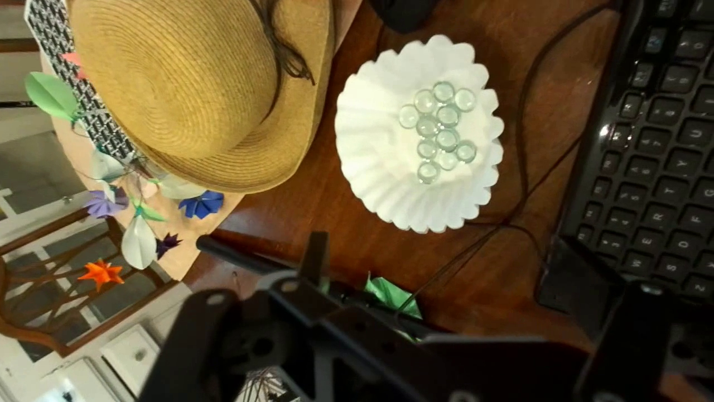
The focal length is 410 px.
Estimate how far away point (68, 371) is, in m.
1.411
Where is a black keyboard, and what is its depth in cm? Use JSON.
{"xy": [652, 184], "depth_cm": 26.3}
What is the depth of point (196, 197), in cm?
56.6
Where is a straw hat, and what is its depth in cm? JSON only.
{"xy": [178, 84], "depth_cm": 32.1}
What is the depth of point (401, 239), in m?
0.429
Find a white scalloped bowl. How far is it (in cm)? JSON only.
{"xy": [374, 167], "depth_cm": 36.8}
